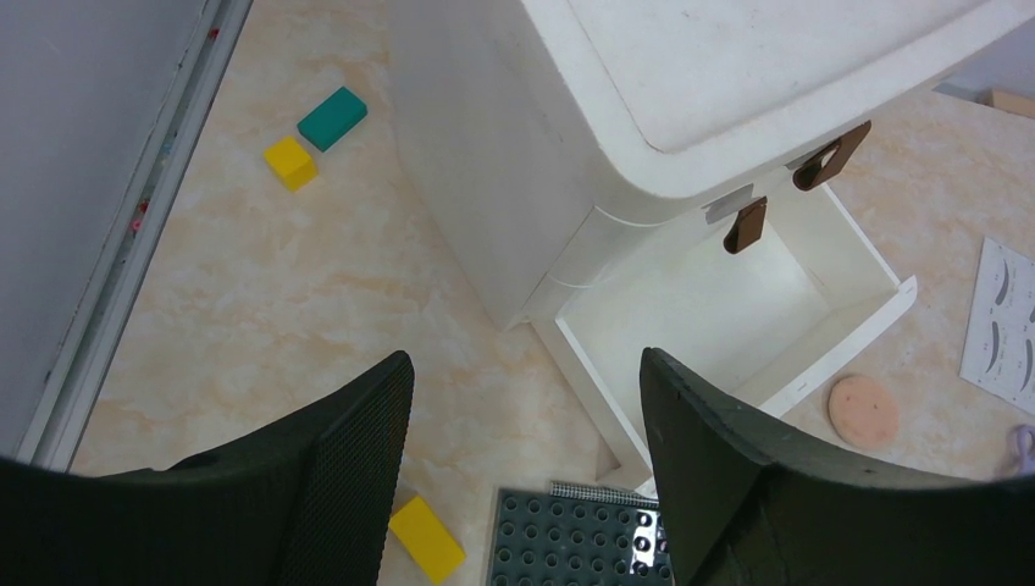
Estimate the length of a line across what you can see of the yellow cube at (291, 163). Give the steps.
Physical size: about 3.3 cm
Opposite edges: (277, 143), (305, 182)
Size in pixels = sqrt((305 - 277)^2 + (182 - 143)^2) = 48 px
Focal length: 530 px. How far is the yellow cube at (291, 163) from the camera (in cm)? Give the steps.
Distance from the camera = focal length * physical size / size in pixels = 530 * 3.3 / 48 = 36.4 cm
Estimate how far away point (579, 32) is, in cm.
16.5
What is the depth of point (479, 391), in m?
0.382
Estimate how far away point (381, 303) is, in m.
0.386
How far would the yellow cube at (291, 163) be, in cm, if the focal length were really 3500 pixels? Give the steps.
Distance from the camera = focal length * physical size / size in pixels = 3500 * 3.3 / 48 = 240.6 cm
